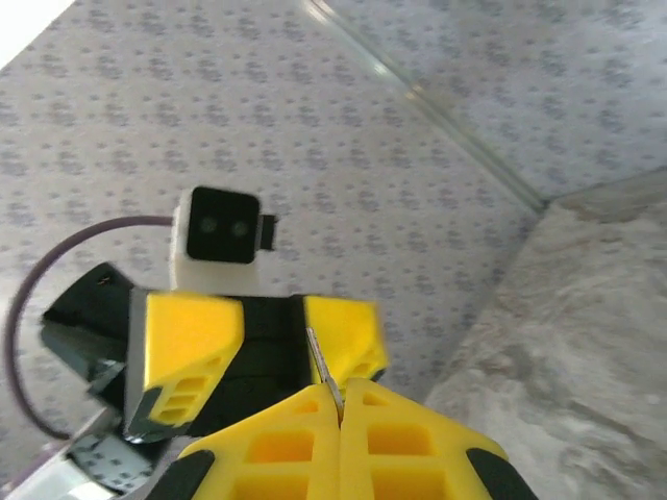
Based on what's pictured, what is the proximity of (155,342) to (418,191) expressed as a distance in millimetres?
713

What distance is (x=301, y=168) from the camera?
2.484ft

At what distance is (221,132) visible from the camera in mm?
731

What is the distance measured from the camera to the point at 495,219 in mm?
830

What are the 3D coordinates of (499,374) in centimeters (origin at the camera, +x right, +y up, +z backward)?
(24.3, -18.5, -60.0)

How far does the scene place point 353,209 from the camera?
0.771m

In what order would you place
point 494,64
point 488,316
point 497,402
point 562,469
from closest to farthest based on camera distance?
1. point 562,469
2. point 497,402
3. point 494,64
4. point 488,316

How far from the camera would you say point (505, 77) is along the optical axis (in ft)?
2.124

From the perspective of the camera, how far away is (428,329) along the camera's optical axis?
78.5 centimetres

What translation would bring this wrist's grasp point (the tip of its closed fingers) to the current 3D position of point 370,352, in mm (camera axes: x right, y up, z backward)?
(15, -11, -90)

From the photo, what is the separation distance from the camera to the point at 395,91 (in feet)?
2.641

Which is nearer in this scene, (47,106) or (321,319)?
(321,319)

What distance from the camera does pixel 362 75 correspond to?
2.606 feet

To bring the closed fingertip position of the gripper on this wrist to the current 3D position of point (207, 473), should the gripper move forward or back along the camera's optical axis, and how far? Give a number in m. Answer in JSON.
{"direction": "back", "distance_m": 0.035}

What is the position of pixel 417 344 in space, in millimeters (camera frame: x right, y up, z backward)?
(156, -181, -778)

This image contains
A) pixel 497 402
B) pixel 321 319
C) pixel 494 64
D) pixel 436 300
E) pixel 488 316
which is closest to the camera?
pixel 321 319

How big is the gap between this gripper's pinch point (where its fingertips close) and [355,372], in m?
0.092

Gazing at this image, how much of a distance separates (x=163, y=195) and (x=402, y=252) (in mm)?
448

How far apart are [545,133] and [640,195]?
176 millimetres

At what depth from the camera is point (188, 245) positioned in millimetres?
199

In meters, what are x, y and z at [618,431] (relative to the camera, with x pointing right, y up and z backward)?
(0.280, -0.181, -0.399)

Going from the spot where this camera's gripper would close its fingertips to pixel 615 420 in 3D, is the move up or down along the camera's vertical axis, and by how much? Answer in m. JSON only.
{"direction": "down", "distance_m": 0.138}

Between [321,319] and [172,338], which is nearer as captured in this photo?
[172,338]

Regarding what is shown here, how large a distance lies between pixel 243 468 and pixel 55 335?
0.746 feet

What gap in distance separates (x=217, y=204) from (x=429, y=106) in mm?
693

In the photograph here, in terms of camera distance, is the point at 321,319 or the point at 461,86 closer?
the point at 321,319

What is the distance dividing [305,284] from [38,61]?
589mm
